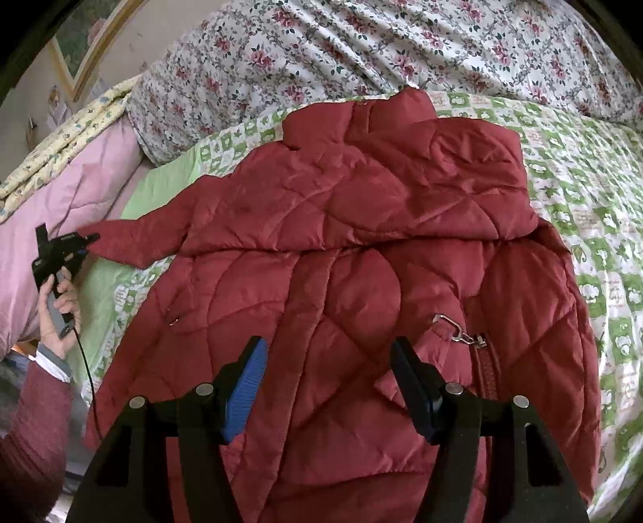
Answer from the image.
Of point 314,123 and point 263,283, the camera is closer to point 263,283.
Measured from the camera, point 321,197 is 23.6 cm away.
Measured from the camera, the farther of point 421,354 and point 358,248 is point 358,248.
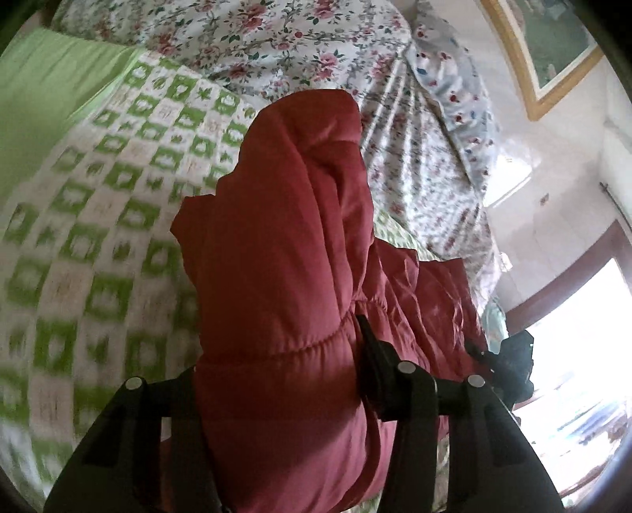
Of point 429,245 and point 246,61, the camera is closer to point 246,61.
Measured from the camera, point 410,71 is 32.8 cm away.
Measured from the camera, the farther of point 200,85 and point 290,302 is point 200,85.
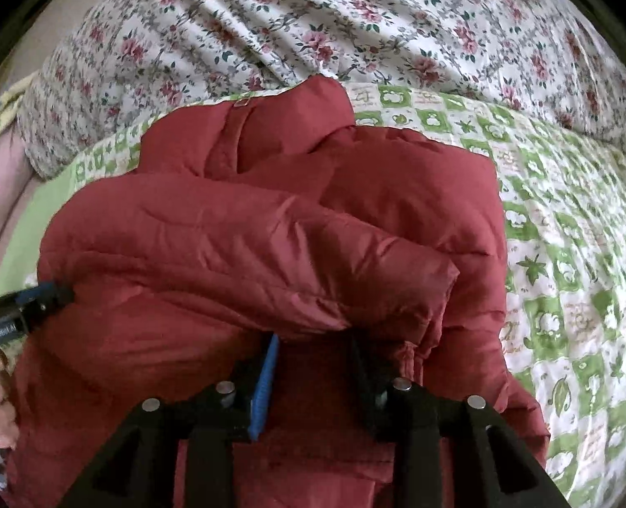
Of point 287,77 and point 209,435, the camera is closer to point 209,435.
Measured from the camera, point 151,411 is 5.4 cm away.
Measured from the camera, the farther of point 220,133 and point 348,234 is point 220,133.
